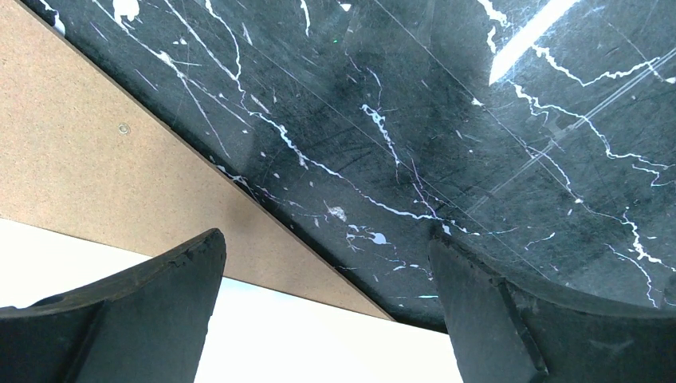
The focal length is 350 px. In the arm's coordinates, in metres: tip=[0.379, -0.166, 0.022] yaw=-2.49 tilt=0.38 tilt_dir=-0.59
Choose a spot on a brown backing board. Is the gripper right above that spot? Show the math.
Brown backing board: pixel (123, 191)
Spot straight below the gripper: (328, 227)
Offset right in the picture ≈ -0.092 m
Offset up in the picture ≈ 0.014 m
Picture right, in the arm's axes = (cos(yaw), sin(yaw)) = (cos(-2.49), sin(-2.49)) = (-0.795, -0.606)
Picture up, in the arm's axes = (-sin(yaw), cos(yaw)) = (0.606, -0.795)
Move = offset right × picture right + offset up × picture up = -0.092 × (-0.795, -0.606) + 0.014 × (0.606, -0.795) = (0.082, 0.045) m
Target = tip + move = (0.379, -0.166) + (0.082, 0.045) = (0.461, -0.121) m
Distance to move = √(0.082² + 0.045²) = 0.094 m
Lined up (within 0.02 m)? 0.094 ≥ 0.02, so no
